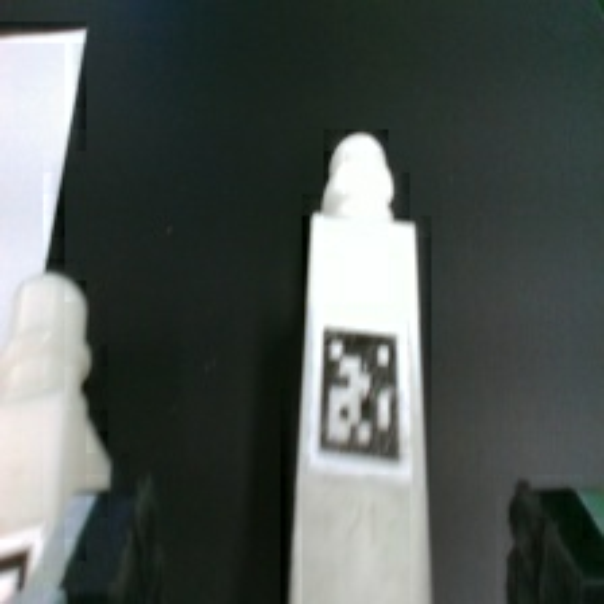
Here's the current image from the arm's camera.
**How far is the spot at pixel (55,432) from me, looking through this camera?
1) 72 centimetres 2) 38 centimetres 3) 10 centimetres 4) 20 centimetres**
3

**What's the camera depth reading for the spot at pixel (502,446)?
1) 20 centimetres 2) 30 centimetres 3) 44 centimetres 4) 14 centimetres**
4

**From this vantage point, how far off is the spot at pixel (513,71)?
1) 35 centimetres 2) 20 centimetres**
2

